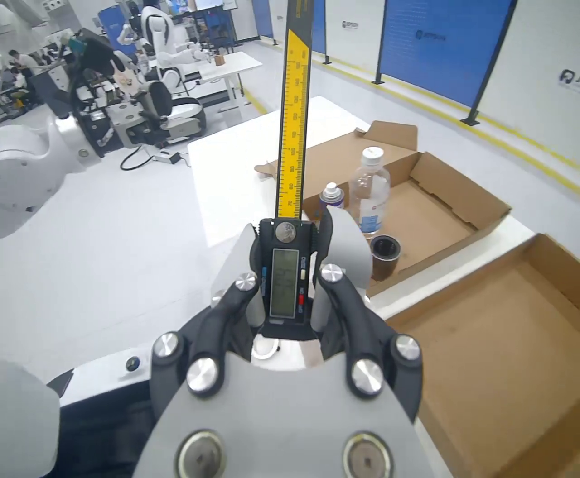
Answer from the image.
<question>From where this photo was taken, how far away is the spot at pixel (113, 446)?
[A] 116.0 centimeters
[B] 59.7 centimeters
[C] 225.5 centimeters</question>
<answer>[B] 59.7 centimeters</answer>
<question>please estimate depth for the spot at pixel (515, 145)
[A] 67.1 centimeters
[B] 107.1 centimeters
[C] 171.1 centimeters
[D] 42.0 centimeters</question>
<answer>[C] 171.1 centimeters</answer>
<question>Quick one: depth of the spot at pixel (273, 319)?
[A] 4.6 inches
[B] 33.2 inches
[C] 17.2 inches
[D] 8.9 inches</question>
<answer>[A] 4.6 inches</answer>
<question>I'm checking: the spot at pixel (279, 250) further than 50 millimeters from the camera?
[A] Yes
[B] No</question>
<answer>[A] Yes</answer>
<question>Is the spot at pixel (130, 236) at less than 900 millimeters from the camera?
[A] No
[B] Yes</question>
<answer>[A] No</answer>
